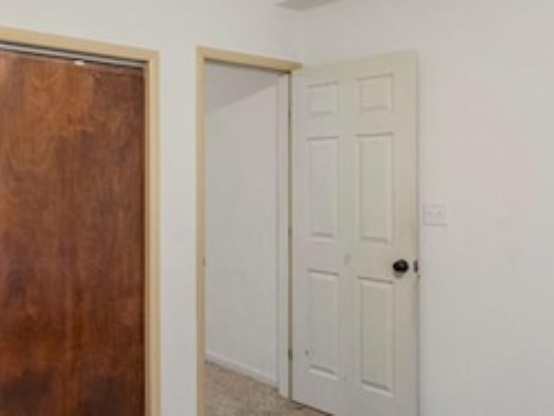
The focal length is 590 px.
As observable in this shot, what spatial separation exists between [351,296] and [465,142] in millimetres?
1007

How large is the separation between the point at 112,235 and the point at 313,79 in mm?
1568

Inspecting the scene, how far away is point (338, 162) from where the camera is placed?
11.7ft

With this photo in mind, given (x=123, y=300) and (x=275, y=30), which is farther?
(x=275, y=30)

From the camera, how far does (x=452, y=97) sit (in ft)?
10.6

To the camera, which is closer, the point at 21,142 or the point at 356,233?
the point at 21,142

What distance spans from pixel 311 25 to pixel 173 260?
5.58 feet

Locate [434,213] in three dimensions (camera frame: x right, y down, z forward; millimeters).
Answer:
(738, 26, 3319)

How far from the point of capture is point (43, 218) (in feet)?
8.25

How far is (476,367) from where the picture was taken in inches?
126

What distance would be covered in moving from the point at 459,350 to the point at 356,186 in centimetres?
96

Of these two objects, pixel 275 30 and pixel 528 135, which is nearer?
pixel 528 135

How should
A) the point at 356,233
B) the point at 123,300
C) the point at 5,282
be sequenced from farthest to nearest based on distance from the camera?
the point at 356,233
the point at 123,300
the point at 5,282

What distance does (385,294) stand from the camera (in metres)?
3.42

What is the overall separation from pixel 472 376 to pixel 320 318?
833mm

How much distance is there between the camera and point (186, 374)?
3.12 metres

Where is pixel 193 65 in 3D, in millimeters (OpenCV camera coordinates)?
(-464, -749, 3108)

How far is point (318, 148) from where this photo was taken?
3.65 metres

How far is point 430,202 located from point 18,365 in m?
2.19

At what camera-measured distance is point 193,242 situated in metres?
3.13

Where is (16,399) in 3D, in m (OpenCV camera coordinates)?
(-1.15, 0.85, 2.43)

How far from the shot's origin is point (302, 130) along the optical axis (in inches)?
146

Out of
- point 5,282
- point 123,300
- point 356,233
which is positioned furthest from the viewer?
point 356,233
